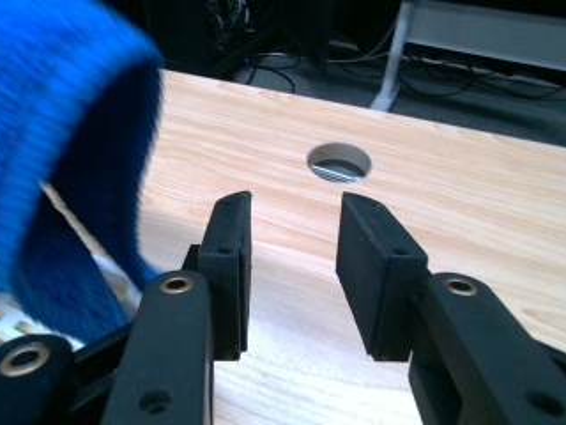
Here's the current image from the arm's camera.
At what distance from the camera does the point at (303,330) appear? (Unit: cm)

20.5

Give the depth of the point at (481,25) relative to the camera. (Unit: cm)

129.0

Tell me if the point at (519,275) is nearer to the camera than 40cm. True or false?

True.

